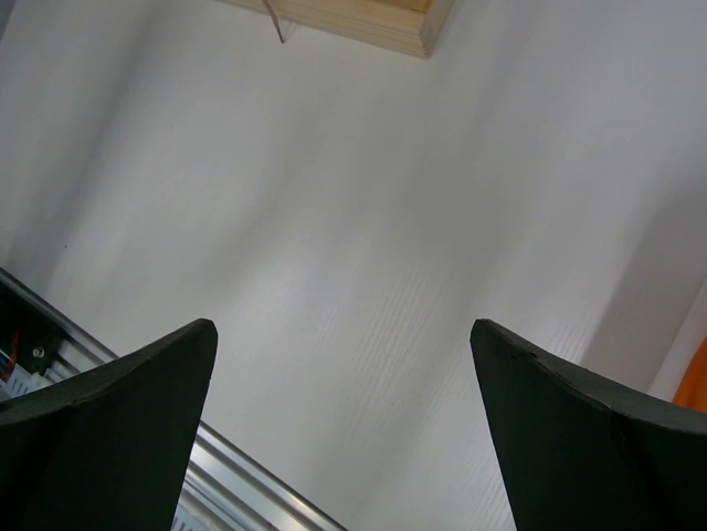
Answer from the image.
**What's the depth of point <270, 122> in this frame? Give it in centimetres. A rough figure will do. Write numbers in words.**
forty-seven centimetres

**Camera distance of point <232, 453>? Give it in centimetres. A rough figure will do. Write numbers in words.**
forty-six centimetres

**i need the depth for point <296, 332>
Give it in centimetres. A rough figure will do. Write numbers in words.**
forty-five centimetres

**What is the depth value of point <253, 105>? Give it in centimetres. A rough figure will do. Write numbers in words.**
forty-eight centimetres

